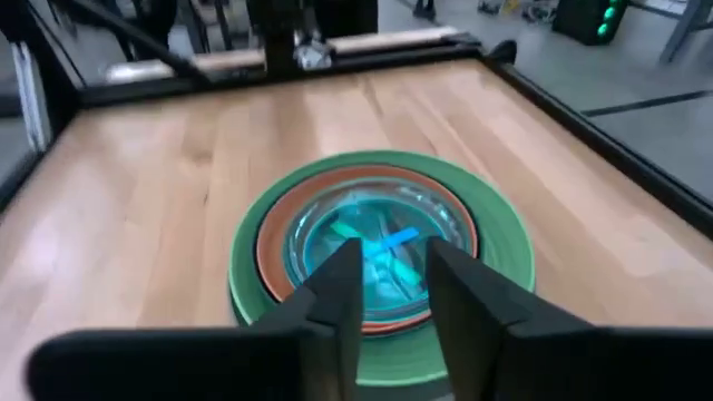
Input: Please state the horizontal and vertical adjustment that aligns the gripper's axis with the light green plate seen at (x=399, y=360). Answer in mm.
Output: Right: 17 mm, down: 121 mm
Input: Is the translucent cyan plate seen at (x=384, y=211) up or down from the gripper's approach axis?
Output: Down
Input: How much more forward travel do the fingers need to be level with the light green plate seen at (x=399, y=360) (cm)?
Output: 8.5 cm
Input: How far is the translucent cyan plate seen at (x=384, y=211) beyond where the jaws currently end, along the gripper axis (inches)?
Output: 9.2 in
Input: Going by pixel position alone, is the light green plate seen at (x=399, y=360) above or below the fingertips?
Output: Below
